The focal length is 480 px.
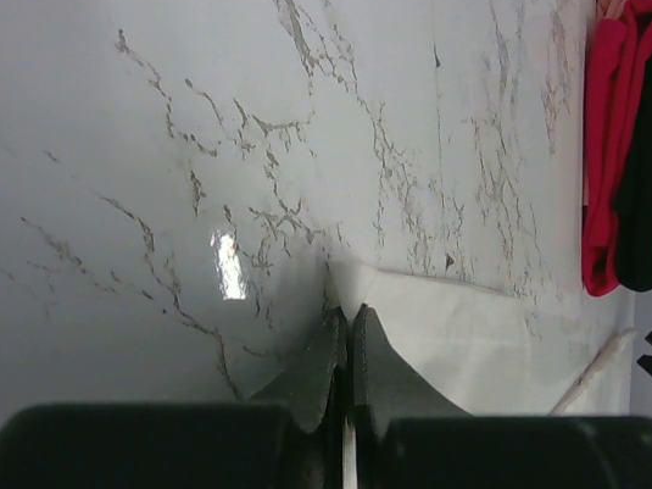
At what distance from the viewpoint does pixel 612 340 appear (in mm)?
504

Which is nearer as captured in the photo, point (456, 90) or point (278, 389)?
point (278, 389)

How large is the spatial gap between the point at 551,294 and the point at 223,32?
29.0 cm

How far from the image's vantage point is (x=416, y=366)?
185mm

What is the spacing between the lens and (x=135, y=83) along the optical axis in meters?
0.101

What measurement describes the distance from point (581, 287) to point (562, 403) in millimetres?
99

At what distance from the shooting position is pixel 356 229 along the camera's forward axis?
0.158 m

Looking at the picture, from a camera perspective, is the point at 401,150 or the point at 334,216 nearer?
the point at 334,216

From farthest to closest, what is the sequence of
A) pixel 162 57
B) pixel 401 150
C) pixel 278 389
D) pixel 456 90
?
pixel 456 90 → pixel 401 150 → pixel 162 57 → pixel 278 389

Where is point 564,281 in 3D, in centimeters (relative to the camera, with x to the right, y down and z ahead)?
(18.1, 2.8, 34.9)

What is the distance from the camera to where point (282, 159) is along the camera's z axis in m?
0.132

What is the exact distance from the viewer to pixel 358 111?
15.6 centimetres

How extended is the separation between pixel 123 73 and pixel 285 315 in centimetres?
7.2

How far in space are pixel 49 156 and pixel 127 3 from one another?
3.5 cm

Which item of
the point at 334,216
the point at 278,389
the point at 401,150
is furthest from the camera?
the point at 401,150

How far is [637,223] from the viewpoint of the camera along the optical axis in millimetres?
344

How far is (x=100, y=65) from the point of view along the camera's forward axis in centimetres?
9.6

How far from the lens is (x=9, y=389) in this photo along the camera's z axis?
8.7 cm

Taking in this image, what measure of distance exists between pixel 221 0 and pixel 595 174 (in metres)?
0.338

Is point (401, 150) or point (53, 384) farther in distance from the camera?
point (401, 150)

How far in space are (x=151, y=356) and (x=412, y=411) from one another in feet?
0.205

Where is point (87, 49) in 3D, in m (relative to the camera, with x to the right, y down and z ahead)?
(-0.045, -0.037, 0.094)

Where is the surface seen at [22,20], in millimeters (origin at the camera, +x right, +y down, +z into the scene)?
(-52, -39, 86)
